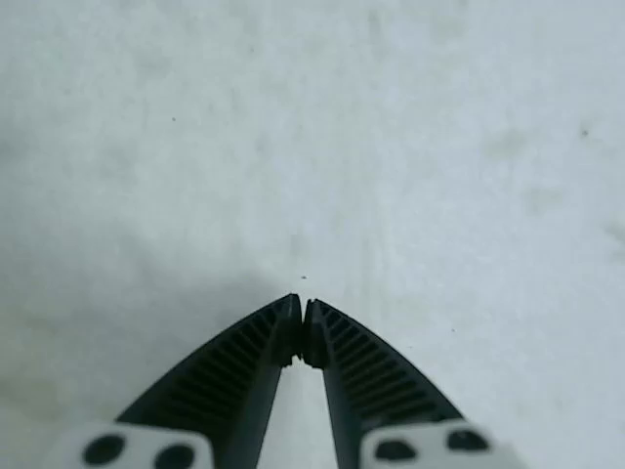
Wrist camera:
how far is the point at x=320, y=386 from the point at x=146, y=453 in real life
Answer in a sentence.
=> They're about 0.075 meters apart.
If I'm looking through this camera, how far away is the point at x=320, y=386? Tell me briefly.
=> About 0.139 meters.
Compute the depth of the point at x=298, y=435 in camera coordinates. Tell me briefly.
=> 0.137 meters from the camera.
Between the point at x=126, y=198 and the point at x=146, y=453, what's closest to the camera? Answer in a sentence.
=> That's the point at x=146, y=453.
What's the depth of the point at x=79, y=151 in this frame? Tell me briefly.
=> 0.131 meters.
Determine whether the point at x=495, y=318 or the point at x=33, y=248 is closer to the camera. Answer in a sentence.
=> That would be the point at x=33, y=248.
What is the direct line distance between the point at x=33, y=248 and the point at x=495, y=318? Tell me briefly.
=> approx 0.148 meters
